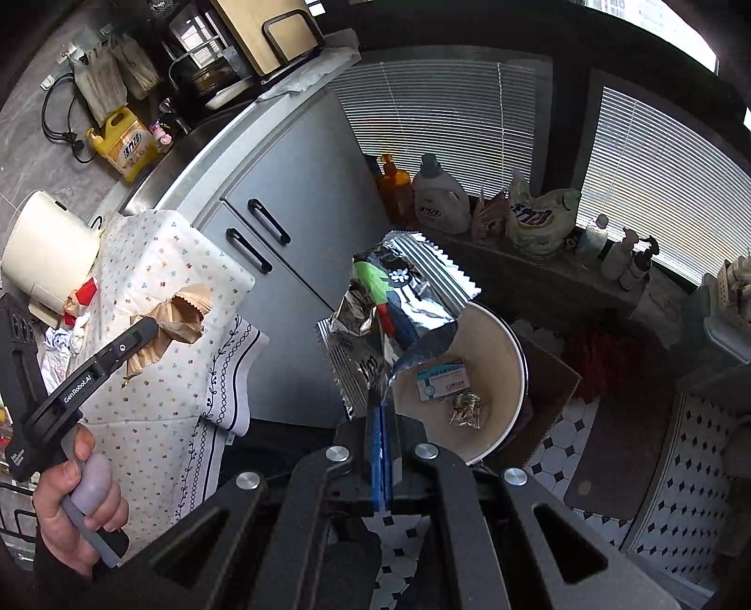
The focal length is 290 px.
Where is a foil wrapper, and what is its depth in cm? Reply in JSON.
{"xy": [402, 303], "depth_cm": 10.0}
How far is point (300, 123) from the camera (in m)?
0.420
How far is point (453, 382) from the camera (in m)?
0.555
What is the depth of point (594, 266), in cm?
62.2
